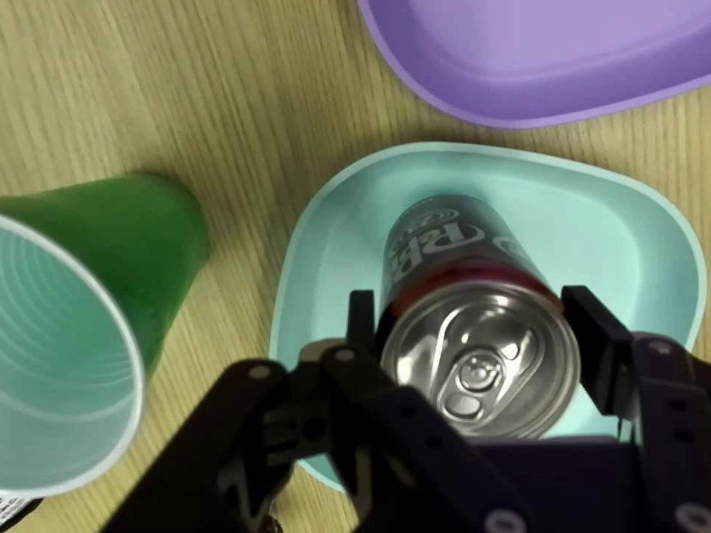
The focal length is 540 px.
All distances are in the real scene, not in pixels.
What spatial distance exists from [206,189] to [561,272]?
0.17 metres

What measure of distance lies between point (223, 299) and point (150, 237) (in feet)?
0.29

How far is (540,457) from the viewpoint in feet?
0.29

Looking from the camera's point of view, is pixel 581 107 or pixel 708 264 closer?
pixel 581 107

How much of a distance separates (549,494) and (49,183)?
0.832 feet

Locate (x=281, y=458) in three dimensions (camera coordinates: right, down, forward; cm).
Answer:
(-1.6, 4.1, 11.5)

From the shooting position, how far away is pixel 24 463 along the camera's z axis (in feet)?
0.57

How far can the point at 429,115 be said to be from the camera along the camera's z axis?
23.5 centimetres

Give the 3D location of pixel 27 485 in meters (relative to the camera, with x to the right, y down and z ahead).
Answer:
(-0.099, 0.066, 0.167)

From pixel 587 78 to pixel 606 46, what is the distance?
0.01m

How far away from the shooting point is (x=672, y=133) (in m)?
0.23

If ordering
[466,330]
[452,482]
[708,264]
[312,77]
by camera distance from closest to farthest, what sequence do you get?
[452,482] < [466,330] < [312,77] < [708,264]

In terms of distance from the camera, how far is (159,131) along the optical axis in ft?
0.80

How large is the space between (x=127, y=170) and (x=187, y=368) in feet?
0.35

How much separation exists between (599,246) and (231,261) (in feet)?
0.58

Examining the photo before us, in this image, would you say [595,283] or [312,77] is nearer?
[312,77]

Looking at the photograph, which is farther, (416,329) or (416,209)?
(416,209)

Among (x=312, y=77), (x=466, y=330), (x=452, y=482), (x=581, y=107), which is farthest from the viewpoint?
(x=312, y=77)

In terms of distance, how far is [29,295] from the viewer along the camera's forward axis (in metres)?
0.22

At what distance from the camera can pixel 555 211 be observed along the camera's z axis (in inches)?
9.72

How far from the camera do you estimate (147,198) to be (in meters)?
0.21

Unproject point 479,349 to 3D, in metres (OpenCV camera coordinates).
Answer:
(0.034, 0.023, 0.150)

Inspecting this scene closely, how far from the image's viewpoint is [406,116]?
236 millimetres
